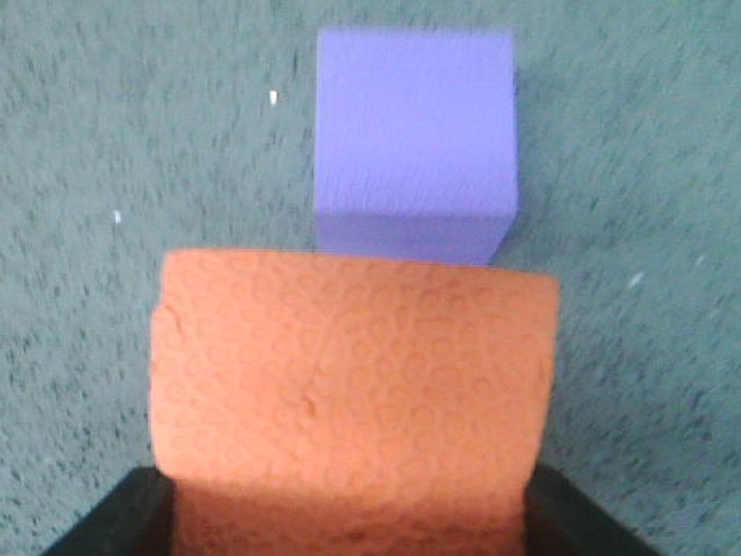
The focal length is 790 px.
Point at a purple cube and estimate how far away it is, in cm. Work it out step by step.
Pixel: (415, 143)
Opposite edges: (315, 143), (514, 149)
Apparent size = √((514 - 315)² + (149 - 143)²) = 199 px
Physical size ≈ 5.9 cm
Distance = focal length · physical size / apparent size = 790 · 5.9 / 199 = 23.4 cm
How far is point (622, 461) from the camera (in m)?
0.27
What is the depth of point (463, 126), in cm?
23.5
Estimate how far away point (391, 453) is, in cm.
10.8
